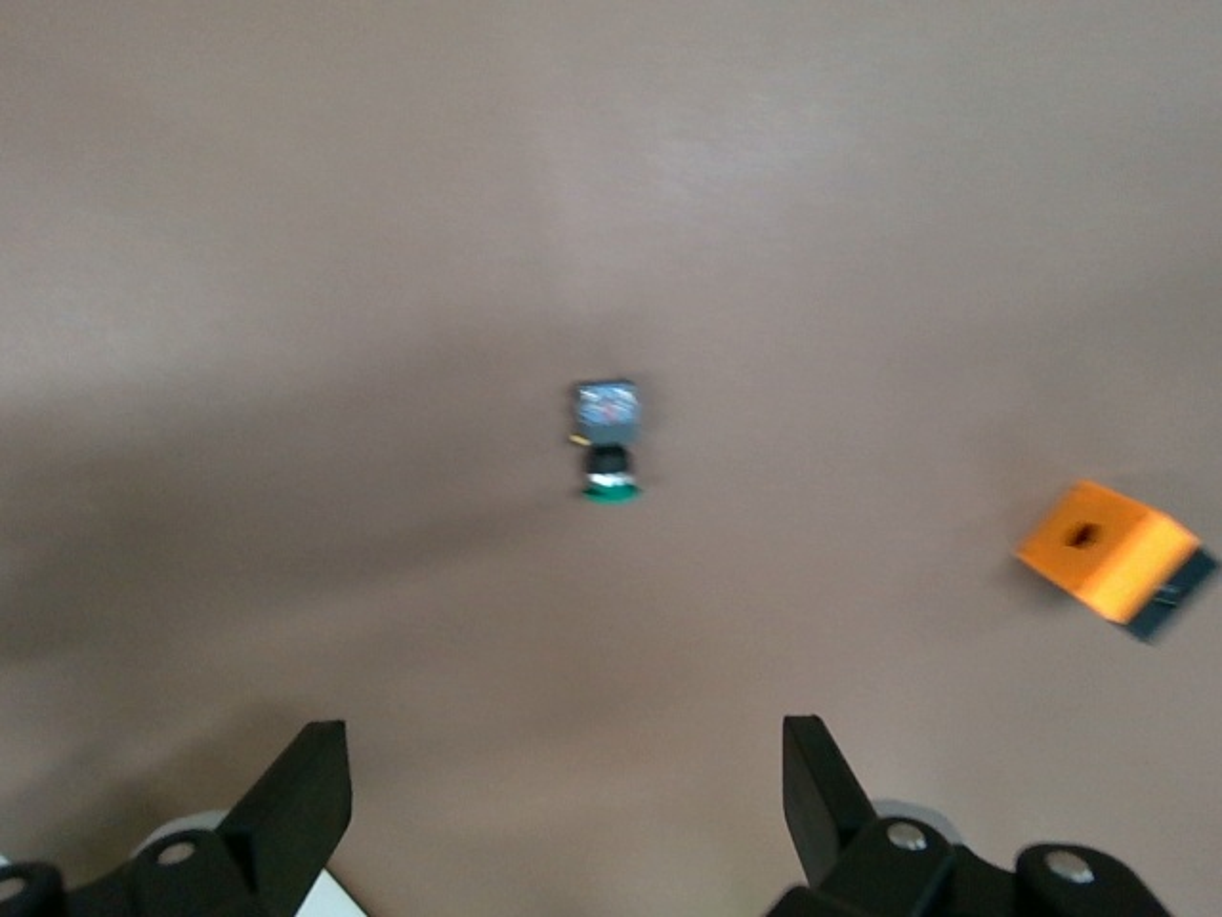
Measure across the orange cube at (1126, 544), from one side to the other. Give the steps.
Real size ≈ 7.3 cm
Edge pixels: (1085, 605), (1151, 509)
Size in the image = √((1151 - 1085)² + (605 - 509)²) = 116 px
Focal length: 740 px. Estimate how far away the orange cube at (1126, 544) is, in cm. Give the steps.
Depth = focal length × real size / size in the image = 740 × 7.3 / 116 = 46.6 cm
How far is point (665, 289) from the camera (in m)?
0.478
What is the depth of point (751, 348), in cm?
49.1
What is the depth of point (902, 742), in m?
0.581
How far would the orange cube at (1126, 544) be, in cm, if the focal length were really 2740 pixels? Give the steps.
Depth = focal length × real size / size in the image = 2740 × 7.3 / 116 = 172.4 cm
